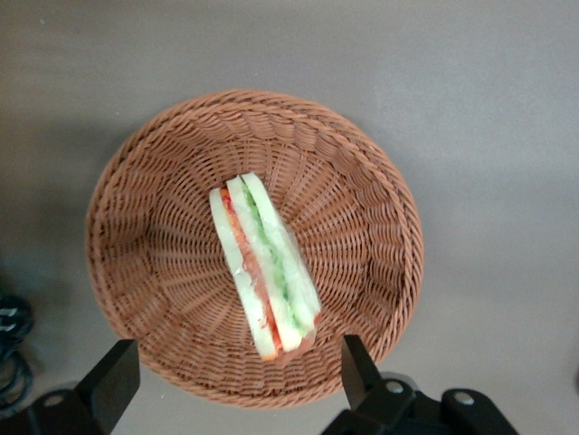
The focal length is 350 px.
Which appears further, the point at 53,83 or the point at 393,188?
the point at 53,83

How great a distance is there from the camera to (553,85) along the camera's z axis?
0.31 m

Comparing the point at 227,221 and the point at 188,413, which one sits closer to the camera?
the point at 227,221

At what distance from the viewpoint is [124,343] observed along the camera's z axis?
13.8 centimetres

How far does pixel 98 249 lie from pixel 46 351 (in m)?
0.19

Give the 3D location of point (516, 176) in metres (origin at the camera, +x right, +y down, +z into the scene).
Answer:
(0.211, -0.043, 0.328)

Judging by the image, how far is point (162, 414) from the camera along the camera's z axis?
16.45 inches

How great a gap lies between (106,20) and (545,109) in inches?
15.60

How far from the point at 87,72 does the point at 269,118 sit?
18.0 centimetres

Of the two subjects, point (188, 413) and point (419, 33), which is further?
point (188, 413)

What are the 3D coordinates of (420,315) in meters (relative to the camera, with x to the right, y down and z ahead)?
(0.136, 0.099, 0.370)

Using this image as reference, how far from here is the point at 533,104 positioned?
0.31 meters

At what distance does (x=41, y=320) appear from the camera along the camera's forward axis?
0.39m

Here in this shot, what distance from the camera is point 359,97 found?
0.31m

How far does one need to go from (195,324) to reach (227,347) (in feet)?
0.14

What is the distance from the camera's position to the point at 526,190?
1.087 ft

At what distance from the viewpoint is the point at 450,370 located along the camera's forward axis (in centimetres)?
38.7

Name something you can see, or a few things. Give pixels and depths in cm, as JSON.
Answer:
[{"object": "basket", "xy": [137, 236], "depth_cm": 33.7}, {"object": "sandwich", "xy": [263, 268], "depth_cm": 25.8}]
